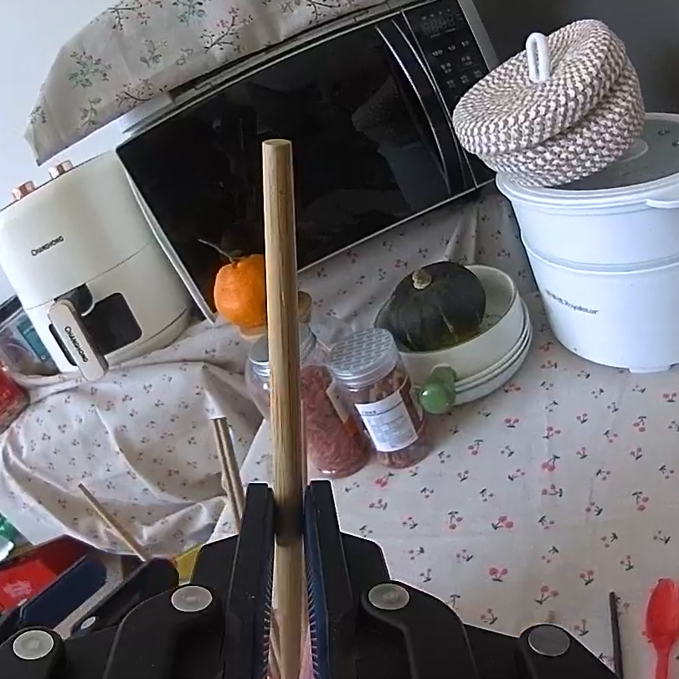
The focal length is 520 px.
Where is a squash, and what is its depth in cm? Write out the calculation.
Pixel: (239, 285)
Endpoints: (240, 258), (240, 327)
Span in the image = 327 - 258 = 69 px
True span ~ 7.0 cm
Distance from the camera = focal length * true span / span in the image = 520 * 7.0 / 69 = 52.8 cm
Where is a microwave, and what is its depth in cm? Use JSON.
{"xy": [364, 92], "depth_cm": 52.6}
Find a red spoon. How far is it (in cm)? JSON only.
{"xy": [666, 599], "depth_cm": 23.2}
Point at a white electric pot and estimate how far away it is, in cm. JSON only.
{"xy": [644, 270], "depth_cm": 32.5}
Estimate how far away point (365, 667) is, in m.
0.066
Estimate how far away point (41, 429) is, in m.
0.717
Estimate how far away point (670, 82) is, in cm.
40.4
